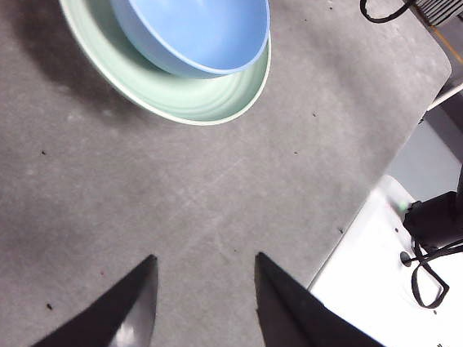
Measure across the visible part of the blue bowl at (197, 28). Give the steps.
Physical size ~ 13.5 cm
Edges: (122, 28), (269, 28)
Size in the image = 269 - 122 = 147 px
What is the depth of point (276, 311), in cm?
9.4
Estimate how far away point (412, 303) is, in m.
0.45
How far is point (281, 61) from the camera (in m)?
0.52
